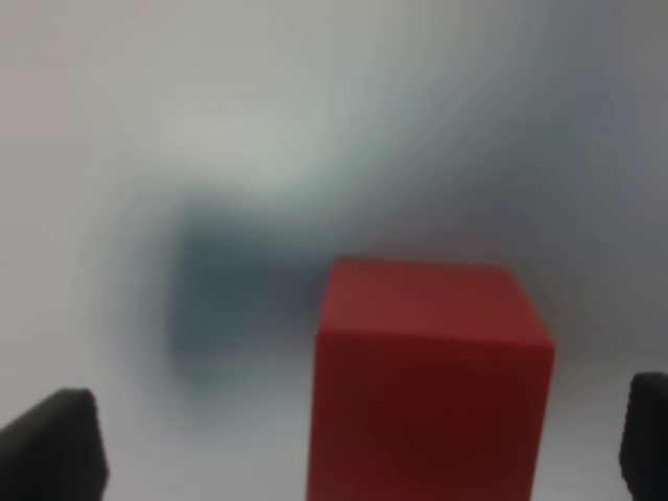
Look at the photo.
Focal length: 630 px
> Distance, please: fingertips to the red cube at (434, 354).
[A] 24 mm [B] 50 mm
[A]
